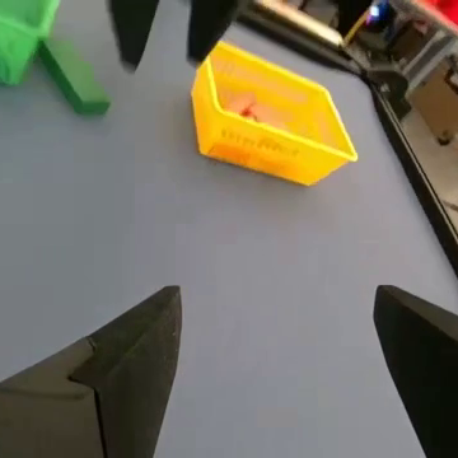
Prompt: Along the approach axis only, how far from the fingertips to the yellow tray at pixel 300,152? (Unit: centimetres)
Response: Around 26.8 centimetres.

Prompt: From the tips of the fingers, how far forward along the approach axis is the green cube block at pixel 68,68? (Unit: centimetres)
Response: Around 24.8 centimetres.

Prompt: Exercise: find the lateral displacement from the fingertips to the yellow tray. (Unit: centimetres)
Response: 4.5 centimetres right.

Prompt: Is the green cube block at pixel 68,68 positioned to the left or right of the gripper in this frame?
Response: Left.

